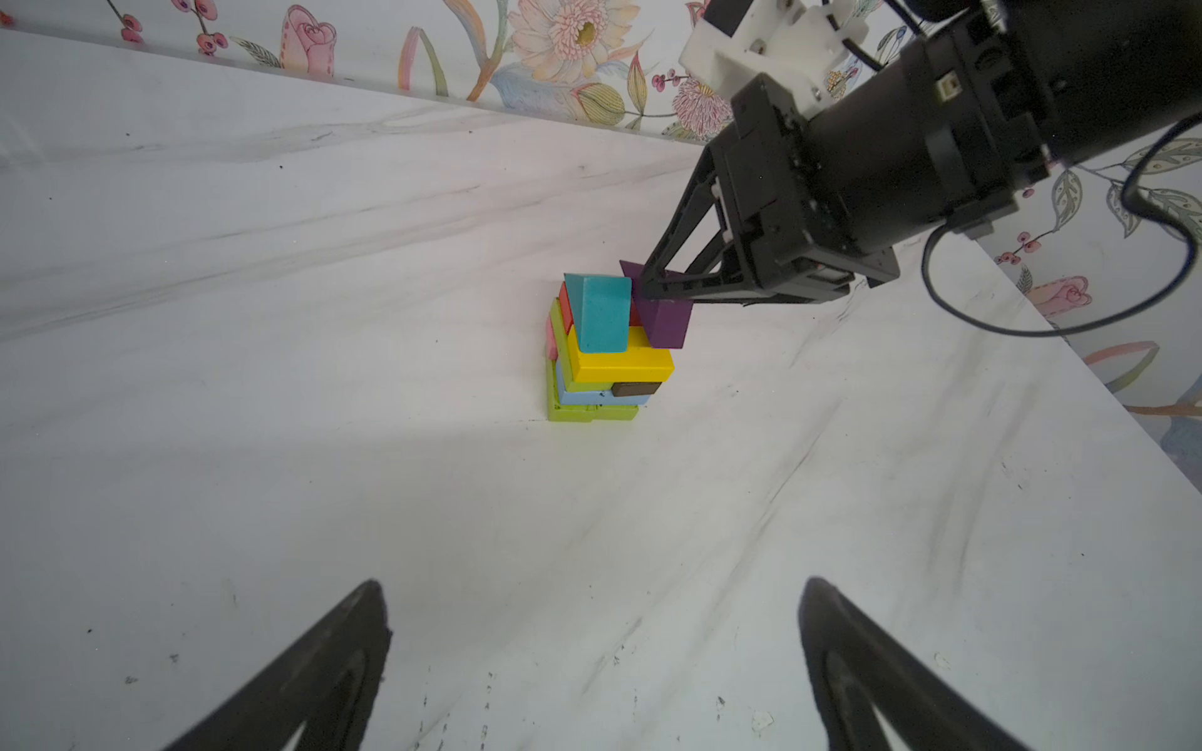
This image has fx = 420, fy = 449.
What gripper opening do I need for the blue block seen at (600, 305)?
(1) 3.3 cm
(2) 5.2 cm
(1) 3.3 cm
